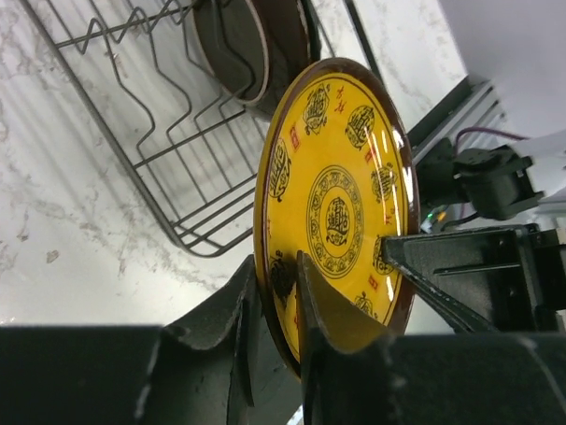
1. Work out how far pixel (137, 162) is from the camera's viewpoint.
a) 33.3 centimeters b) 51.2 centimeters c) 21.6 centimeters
a
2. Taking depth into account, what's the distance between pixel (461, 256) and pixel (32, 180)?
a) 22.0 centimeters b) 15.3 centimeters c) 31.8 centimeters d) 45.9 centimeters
c
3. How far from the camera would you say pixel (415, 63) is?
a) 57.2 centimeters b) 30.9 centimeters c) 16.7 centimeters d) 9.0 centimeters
a
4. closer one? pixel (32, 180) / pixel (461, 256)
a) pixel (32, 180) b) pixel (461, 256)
b
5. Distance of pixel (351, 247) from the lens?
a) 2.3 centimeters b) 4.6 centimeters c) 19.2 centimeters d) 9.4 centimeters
c
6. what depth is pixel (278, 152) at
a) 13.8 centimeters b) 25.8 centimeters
a
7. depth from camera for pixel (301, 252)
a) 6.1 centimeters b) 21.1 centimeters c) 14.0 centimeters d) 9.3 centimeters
c
